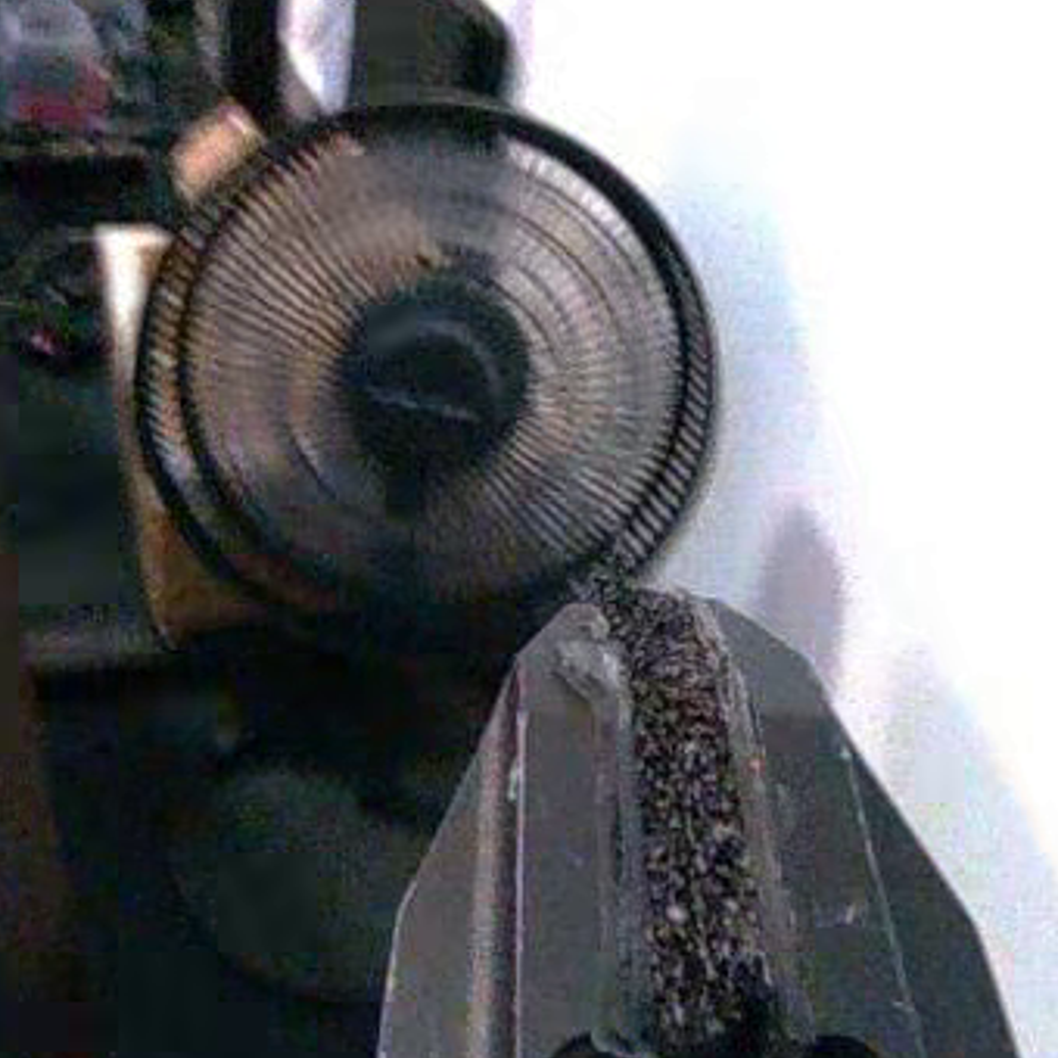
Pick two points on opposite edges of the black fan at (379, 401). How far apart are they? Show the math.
Actual size ≈ 31.6 cm
Edge pixels: (180, 525), (662, 227)
Size in pixels = √((662 - 180)² + (525 - 227)²) = 567 px
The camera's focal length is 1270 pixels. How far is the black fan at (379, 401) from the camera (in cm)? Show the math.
Distance = focal length × actual size / size in pixels = 1270 × 31.6 / 567 = 70.8 cm
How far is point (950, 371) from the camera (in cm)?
62.5
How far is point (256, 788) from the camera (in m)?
1.085
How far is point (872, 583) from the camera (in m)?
0.709
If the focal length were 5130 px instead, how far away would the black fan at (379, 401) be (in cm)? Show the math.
Distance = focal length × actual size / size in pixels = 5130 × 31.6 / 567 = 285.9 cm
